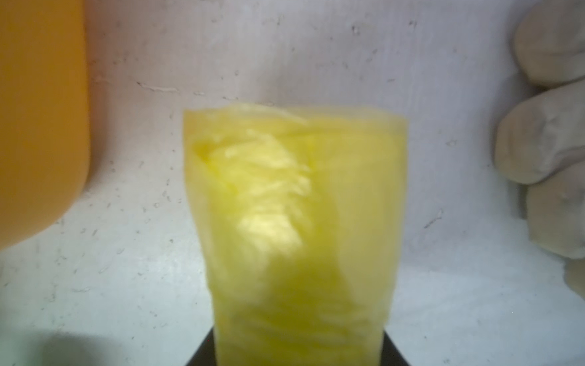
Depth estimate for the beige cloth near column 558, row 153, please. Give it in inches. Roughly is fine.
Depth: 4in.
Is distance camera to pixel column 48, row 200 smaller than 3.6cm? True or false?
False
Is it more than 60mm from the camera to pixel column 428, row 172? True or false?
True
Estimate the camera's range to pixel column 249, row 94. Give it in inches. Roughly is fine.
Approximately 4in.
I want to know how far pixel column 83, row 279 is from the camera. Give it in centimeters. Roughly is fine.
13cm or so.
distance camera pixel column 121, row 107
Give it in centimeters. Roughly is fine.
The camera is 11cm from pixel column 121, row 107.
